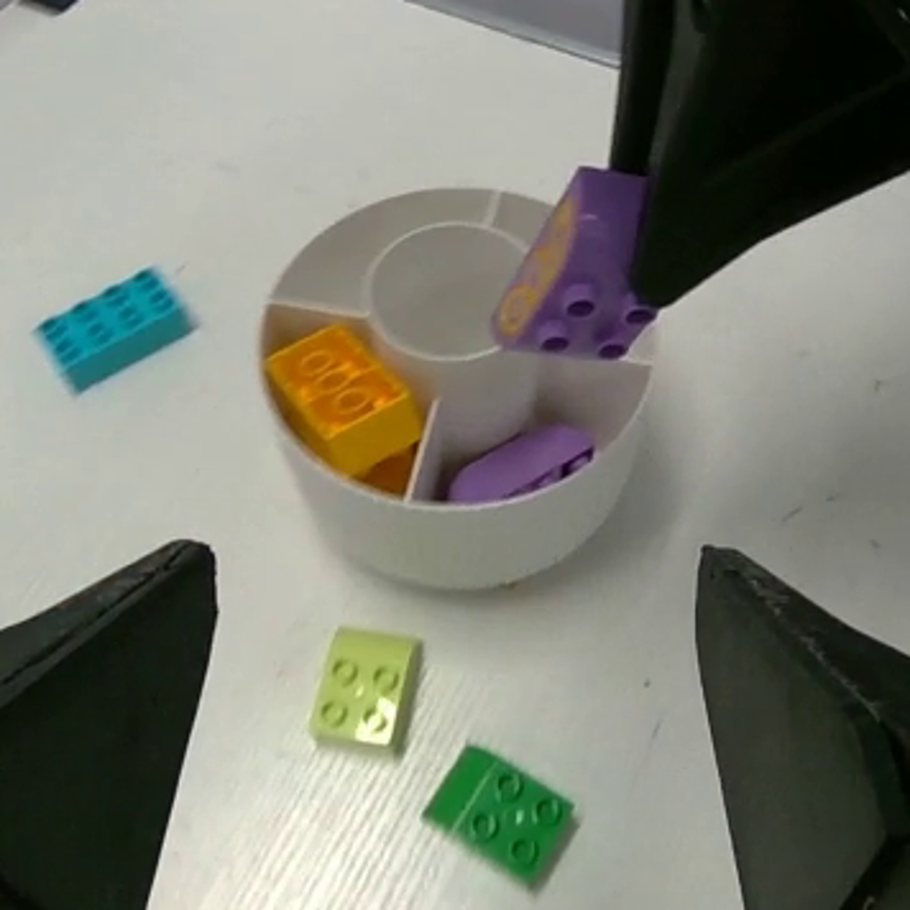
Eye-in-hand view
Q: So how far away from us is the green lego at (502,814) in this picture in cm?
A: ~36 cm.
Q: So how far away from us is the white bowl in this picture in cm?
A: ~36 cm.
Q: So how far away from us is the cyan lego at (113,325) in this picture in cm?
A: ~47 cm.
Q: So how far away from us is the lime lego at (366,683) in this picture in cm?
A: ~38 cm.
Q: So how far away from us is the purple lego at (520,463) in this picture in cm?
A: ~38 cm.
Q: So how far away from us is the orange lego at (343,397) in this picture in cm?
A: ~35 cm.
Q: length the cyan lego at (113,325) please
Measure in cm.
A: ~6 cm.
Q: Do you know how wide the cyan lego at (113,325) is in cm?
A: ~4 cm.
